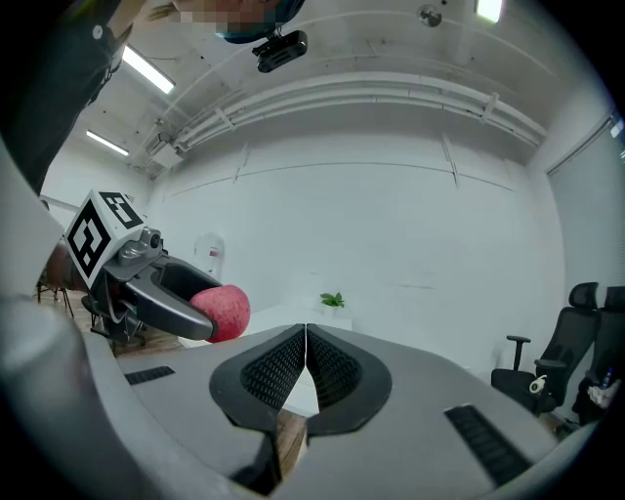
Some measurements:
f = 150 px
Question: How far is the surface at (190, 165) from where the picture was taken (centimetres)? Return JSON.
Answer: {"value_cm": 219.1}

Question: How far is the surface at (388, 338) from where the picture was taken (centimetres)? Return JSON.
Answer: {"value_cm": 97.7}

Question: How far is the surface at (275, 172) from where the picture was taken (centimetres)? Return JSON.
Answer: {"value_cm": 149.8}

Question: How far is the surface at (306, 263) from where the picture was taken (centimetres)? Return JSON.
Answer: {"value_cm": 125.0}

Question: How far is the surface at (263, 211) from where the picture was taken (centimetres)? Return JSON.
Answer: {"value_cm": 145.9}

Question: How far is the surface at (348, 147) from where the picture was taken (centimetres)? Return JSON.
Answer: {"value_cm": 130.7}

